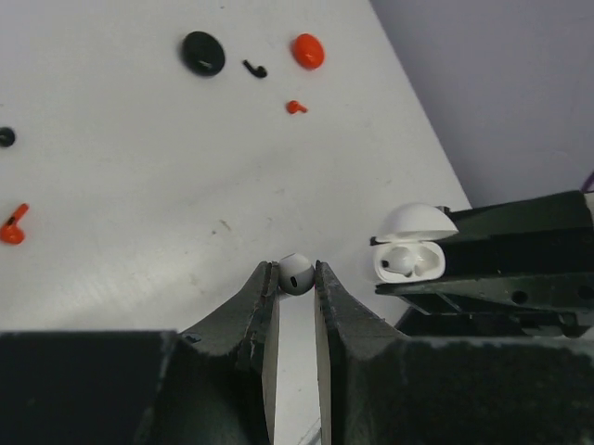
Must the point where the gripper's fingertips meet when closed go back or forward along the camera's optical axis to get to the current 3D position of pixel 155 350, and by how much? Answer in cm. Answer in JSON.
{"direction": "back", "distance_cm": 11.6}

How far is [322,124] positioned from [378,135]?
119mm

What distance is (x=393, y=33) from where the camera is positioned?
0.696 m

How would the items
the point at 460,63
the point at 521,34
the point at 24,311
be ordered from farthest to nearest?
the point at 460,63, the point at 521,34, the point at 24,311

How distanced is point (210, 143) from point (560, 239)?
1.056 ft

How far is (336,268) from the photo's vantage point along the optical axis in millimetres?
459

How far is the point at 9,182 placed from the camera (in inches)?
10.91

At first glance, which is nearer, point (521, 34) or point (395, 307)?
point (395, 307)

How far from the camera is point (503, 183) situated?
0.694 meters

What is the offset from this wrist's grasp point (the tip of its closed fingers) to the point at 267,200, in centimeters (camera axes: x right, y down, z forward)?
(-3.4, -4.7, 27.0)

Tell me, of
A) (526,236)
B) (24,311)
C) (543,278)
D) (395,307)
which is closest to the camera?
(543,278)

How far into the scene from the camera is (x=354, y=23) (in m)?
0.614

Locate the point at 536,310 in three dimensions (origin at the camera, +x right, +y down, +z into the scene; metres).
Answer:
(0.142, 0.050, 0.214)

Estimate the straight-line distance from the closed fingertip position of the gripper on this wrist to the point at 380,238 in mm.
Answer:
57

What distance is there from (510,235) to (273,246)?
250mm

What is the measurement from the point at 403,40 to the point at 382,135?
0.803 ft

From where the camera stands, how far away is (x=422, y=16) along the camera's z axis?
653 millimetres

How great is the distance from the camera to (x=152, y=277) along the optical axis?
0.324 meters

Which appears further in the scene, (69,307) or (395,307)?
(395,307)

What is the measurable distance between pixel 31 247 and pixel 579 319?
376 mm

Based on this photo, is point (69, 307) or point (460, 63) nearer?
point (69, 307)

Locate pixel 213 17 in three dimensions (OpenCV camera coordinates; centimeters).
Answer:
(-10.2, -25.2, 43.4)

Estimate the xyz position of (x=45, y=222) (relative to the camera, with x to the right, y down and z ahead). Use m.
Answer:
(-0.199, -0.003, 0.285)

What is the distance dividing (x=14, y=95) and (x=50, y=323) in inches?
7.35

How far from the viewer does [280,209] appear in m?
0.428

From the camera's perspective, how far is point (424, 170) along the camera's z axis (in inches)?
25.05

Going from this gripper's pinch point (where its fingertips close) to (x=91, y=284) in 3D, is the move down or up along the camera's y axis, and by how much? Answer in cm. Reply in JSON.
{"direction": "down", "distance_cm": 2.9}
